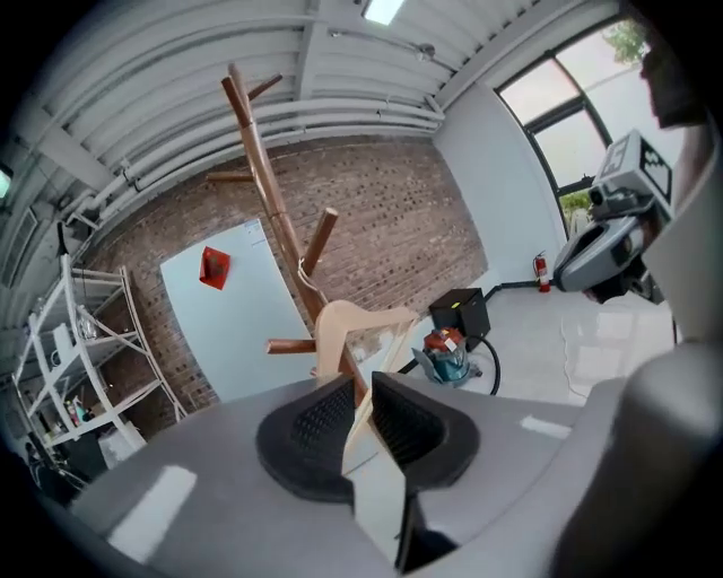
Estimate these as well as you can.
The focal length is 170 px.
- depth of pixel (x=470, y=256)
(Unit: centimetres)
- Its depth is about 204.3 cm.
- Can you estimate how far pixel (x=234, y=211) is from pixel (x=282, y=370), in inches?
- Around 49.8 in, point to point.
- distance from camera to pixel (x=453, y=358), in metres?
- 1.070 m from the camera.
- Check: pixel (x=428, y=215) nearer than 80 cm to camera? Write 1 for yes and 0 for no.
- 0
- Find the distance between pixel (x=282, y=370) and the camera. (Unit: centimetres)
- Maybe 67.0 cm.
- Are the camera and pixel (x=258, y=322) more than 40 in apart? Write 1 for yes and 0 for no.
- 0
